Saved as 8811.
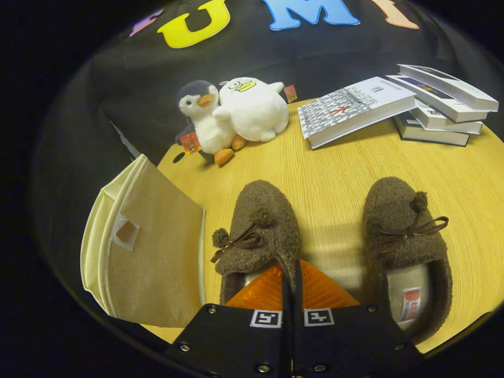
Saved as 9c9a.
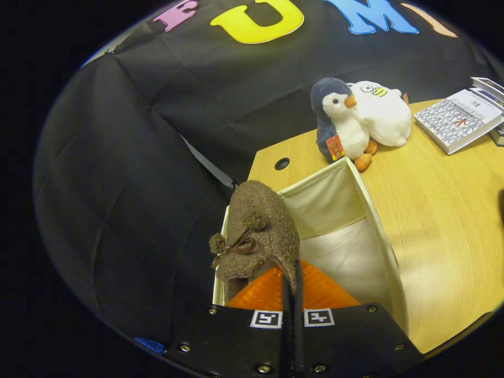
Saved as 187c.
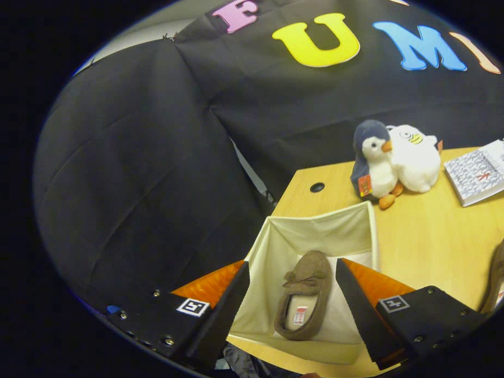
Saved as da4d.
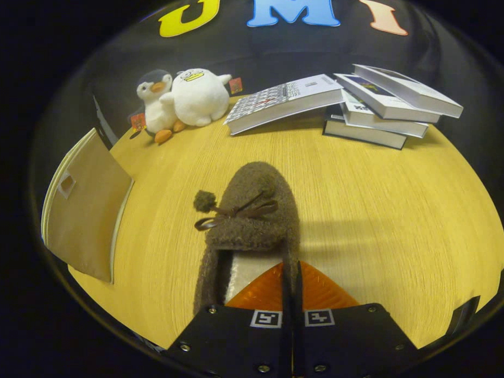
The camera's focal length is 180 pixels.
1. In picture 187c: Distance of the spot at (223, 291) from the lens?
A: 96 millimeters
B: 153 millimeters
A: 96 millimeters
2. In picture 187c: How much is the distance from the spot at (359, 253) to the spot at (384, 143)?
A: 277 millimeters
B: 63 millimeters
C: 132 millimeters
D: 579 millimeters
A: 277 millimeters
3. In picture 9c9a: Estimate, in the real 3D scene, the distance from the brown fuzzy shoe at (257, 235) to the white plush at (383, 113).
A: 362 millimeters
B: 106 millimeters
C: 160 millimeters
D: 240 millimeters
A: 362 millimeters
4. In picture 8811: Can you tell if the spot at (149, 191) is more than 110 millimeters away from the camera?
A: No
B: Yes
B: Yes
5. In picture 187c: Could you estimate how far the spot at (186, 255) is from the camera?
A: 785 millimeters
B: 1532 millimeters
A: 785 millimeters
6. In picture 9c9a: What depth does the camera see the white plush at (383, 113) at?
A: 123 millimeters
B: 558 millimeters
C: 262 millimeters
C: 262 millimeters
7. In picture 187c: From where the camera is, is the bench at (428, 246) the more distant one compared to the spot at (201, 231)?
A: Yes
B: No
B: No
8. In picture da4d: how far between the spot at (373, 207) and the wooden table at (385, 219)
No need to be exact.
26 millimeters
